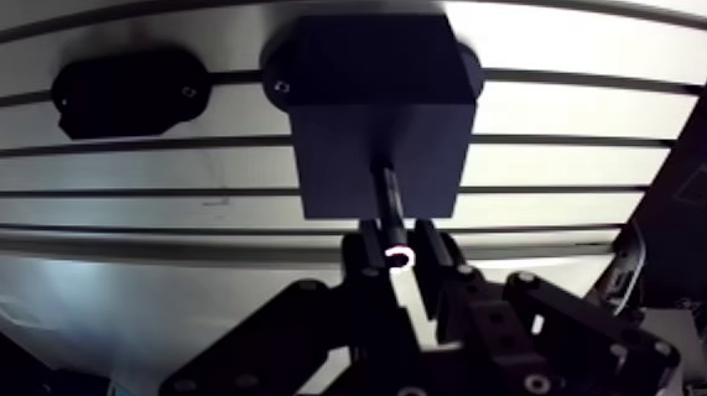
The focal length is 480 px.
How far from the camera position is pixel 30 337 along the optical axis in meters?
0.577

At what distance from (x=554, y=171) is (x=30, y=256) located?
0.472 meters

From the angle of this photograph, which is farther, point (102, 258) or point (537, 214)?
point (102, 258)

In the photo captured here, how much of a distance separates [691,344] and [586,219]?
3226 mm

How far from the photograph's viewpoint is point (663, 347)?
0.099 metres

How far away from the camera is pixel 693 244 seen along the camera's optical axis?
2.205 m

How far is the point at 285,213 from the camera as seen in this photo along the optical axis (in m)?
0.349

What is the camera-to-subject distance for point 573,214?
13.87 inches

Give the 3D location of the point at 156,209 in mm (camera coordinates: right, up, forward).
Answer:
(-153, -9, 348)

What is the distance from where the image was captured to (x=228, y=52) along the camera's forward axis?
24.0 centimetres

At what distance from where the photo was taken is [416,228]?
172mm

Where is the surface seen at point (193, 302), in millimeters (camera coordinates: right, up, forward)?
(-158, -105, 448)

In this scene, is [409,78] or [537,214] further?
[537,214]

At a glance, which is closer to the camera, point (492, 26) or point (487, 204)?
point (492, 26)

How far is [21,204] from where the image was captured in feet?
1.129

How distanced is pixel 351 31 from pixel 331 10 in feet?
0.064

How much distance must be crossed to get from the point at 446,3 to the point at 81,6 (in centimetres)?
19.1

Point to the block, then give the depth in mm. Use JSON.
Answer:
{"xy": [378, 103], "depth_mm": 181}
